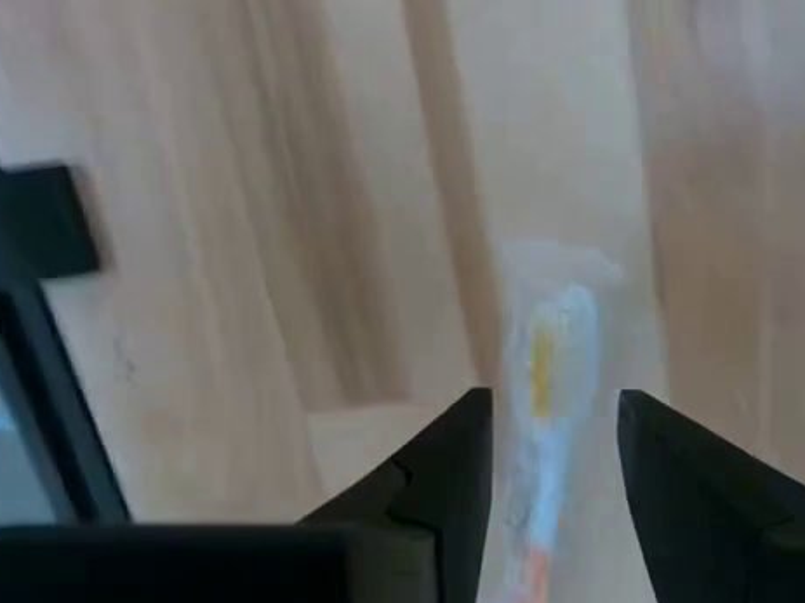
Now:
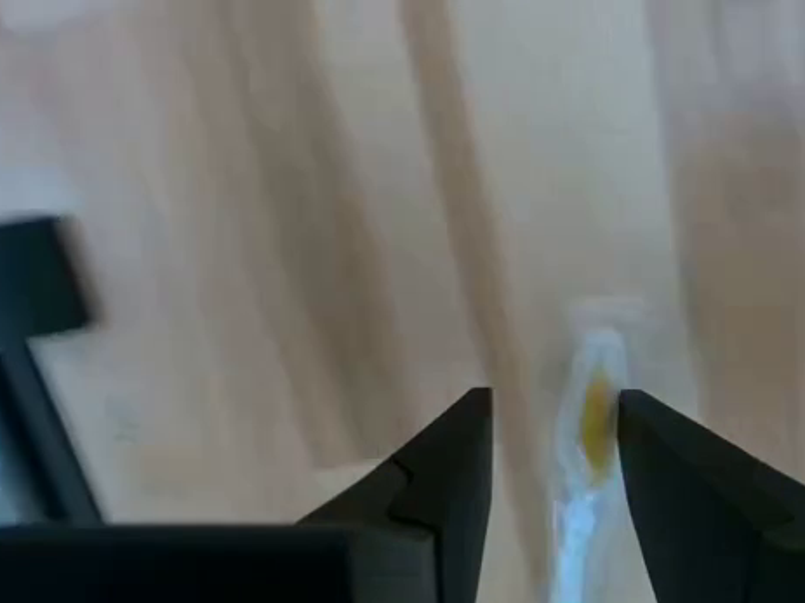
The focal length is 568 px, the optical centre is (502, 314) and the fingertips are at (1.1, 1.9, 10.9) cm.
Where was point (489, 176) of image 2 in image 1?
[475, 141]
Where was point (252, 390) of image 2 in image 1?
[248, 337]
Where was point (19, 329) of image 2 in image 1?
[32, 272]
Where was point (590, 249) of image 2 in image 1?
[564, 207]
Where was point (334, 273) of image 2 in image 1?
[329, 229]
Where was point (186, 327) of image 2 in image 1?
[189, 275]
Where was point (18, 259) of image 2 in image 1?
[32, 204]
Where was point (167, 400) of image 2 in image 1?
[169, 346]
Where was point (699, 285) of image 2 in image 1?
[666, 251]
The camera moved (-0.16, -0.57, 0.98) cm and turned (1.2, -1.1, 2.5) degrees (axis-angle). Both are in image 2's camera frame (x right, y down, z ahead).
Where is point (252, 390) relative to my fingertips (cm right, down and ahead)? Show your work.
Match in image 1: (248, 337)
Lens distortion: small
With the camera's turn undone = (248, 337) rotated by (-1.2, 1.1, -2.5) degrees = (262, 359)
Parallax in y = 359 - 390 = -31 px
Pixels from centre = 359 - 314 = 45 px
Depth = (focal length * move down - pixels from centre * move ahead) / parallax = (568 * (-0.57) - 45 * 0.98) / (-31) = (-323.76 - 44.1) / (-31) = -367.86 / (-31) = 11.9 cm
Right of the camera = (x - centre x) * depth / focal length = (252 - 502) * 11.9 / 568 = -5.2 cm
Down from the camera = (y - centre y) * depth / focal length = (390 - 314) * 11.9 / 568 = 1.6 cm
From the fingertips = (right, down, depth) - fingertips = (-5.2, 1.6, 11.9) - (1.1, 1.9, 10.9) = (-6.3, -0.3, 1.0) cm
If I closed now, would that point be between the fingertips? no
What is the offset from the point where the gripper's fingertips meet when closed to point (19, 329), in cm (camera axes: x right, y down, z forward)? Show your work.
Match in image 1: (32, 272)
Lens distortion: small
With the camera's turn undone = (32, 272) rotated by (-1.2, 1.1, -2.5) degrees = (49, 304)
Parallax in x = 49 - 19 = 30 px
Pixels from centre = 49 - 502 = -453 px
Depth = (focal length * move right - pixels from centre * move ahead) / parallax = (568 * (-0.16) - (-453) * 0.98) / 30 = (-90.88 - (-443.94)) / 30 = 353.06 / 30 = 11.8 cm
Right of the camera ~ -10.2 cm
Down from the camera ~ 0.3 cm
From the fingertips = (right, down, depth) - fingertips = (-10.2, 0.3, 11.8) - (1.1, 1.9, 10.9) = (-11.3, -1.6, 0.9) cm
If I closed now, would that point be between the fingertips? no
